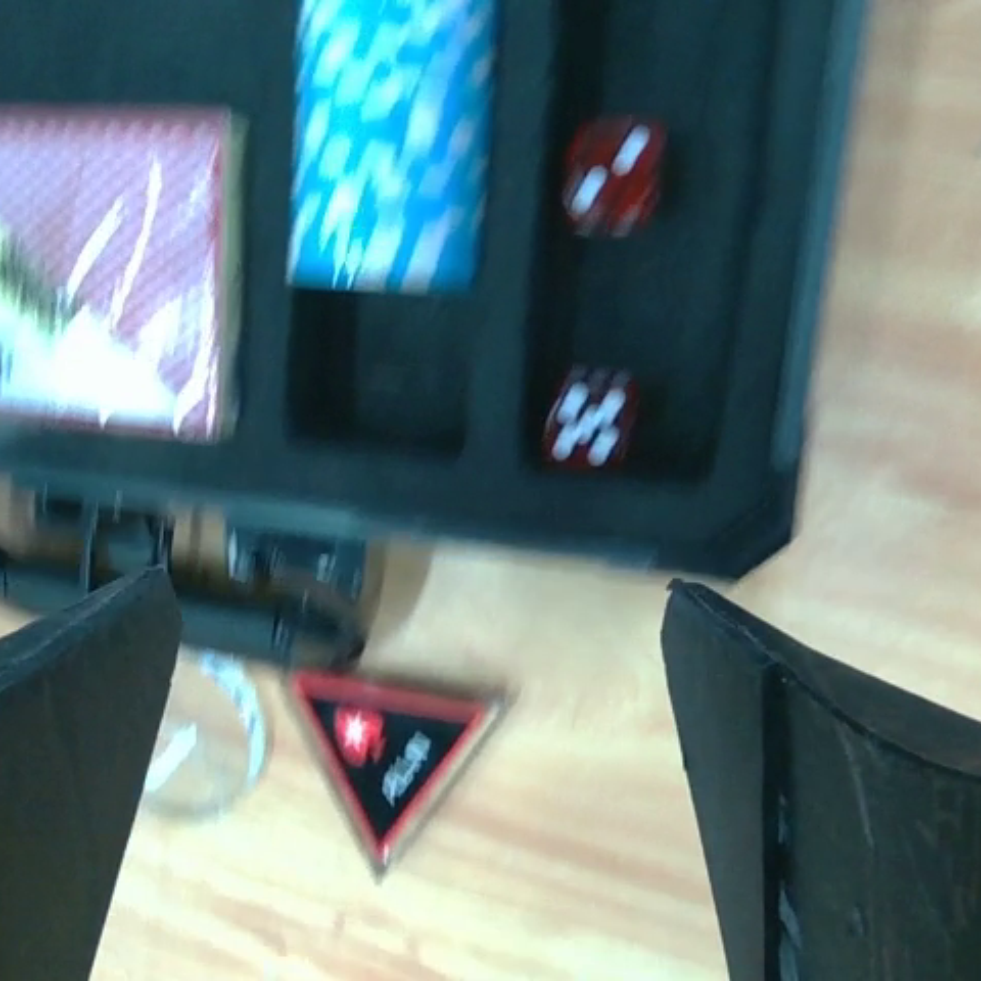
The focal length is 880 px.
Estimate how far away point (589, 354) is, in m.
0.20
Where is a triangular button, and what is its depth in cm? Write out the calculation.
Location: (397, 734)
Opposite edges: (292, 681), (445, 790)
Size in the image = sqrt((445 - 292)**2 + (790 - 681)**2) = 188 px
True size ~ 5.5 cm
Distance from the camera = focal length * true size / size in the image = 880 * 5.5 / 188 = 25.7 cm
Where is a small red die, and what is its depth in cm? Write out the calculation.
Location: (614, 178)
Opposite edges: (607, 236), (619, 116)
Size in the image = sqrt((619 - 607)**2 + (236 - 116)**2) = 121 px
True size ~ 2.3 cm
Distance from the camera = focal length * true size / size in the image = 880 * 2.3 / 121 = 16.7 cm
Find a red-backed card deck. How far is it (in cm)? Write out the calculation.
Location: (60, 209)
Opposite edges: (56, 424), (60, 111)
Size in the image = sqrt((60 - 56)**2 + (424 - 111)**2) = 313 px
True size ~ 6.8 cm
Distance from the camera = focal length * true size / size in the image = 880 * 6.8 / 313 = 19.1 cm
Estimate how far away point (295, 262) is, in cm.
17.5
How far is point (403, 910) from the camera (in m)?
0.27
